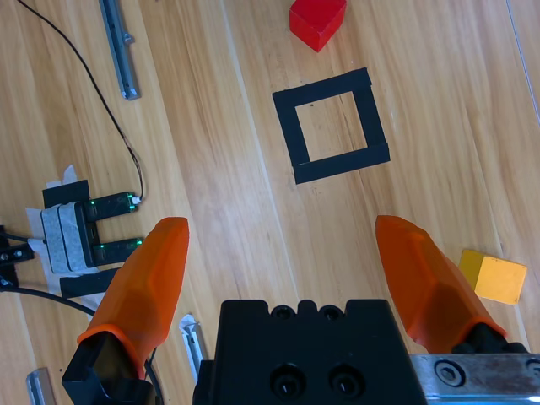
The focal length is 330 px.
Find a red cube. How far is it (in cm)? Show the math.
Position in the image: (315, 20)
Edges: (289, 26), (340, 26)
Apparent size = 340 - 289 = 51 px
Real size ≈ 5.2 cm
Distance from the camera = focal length × real size / apparent size = 330 × 5.2 / 51 = 33.6 cm
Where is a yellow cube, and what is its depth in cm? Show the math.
Position in the image: (495, 278)
Edges: (484, 297), (495, 258)
Apparent size = √((495 - 484)² + (297 - 258)²) = 41 px
Real size ≈ 3.7 cm
Distance from the camera = focal length × real size / apparent size = 330 × 3.7 / 41 = 29.8 cm
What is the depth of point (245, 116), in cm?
36.0
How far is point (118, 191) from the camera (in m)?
0.372
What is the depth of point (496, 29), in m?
0.337
